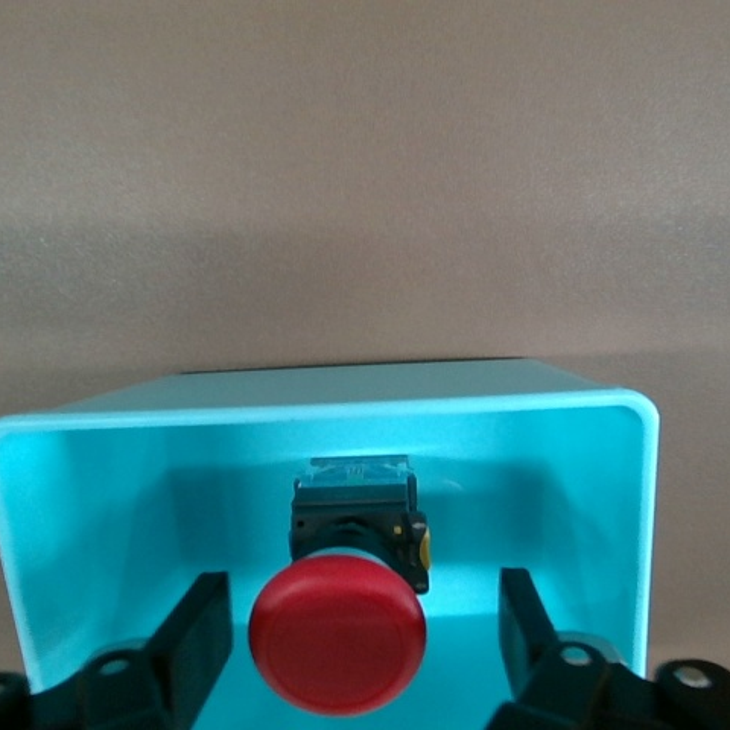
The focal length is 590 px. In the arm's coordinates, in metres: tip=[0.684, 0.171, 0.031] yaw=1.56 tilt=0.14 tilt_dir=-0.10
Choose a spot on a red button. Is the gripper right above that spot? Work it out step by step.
Red button: pixel (335, 622)
Going straight down, the gripper lands at: (366, 594)
Gap right in the picture ~ -0.003 m
Gap up in the picture ~ 0.020 m (as if seen from straight overhead; perspective puts the point's pixel below the landing spot)
Picture right, in the arm's axes = (cos(yaw), sin(yaw)) = (cos(1.56), sin(1.56)) = (0.011, 1.000)
Picture up, in the arm's axes = (-sin(yaw), cos(yaw)) = (-1.000, 0.011)
Move = gap right * picture right + gap up * picture up = -0.003 * (0.011, 1.000) + 0.020 * (-1.000, 0.011) = (-0.020, -0.003) m
Target = tip + move = (0.684, 0.171) + (-0.020, -0.003) = (0.664, 0.168) m
Distance to move = sqrt((-0.020)**2 + (-0.003)**2) = 0.02022 m
Lined up (within 0.02 m)? 0.02022 >= 0.02, so no
